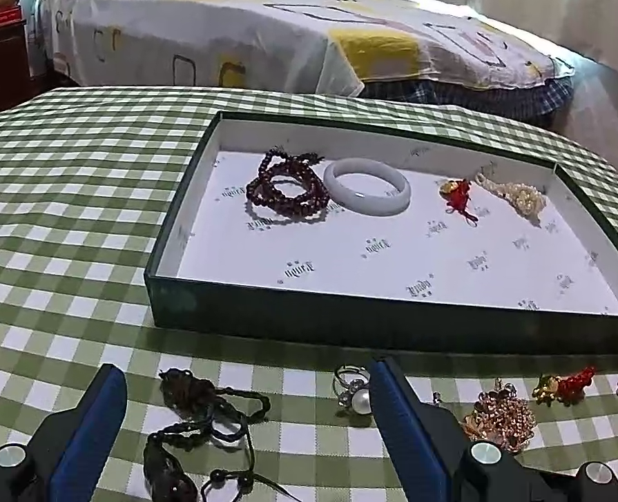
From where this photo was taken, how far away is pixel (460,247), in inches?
11.3 in.
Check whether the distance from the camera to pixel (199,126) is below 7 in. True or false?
False.
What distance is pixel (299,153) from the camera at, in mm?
358 mm.
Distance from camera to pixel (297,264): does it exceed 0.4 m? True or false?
False.
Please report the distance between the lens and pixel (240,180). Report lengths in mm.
316 mm.
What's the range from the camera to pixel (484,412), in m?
0.183 m.
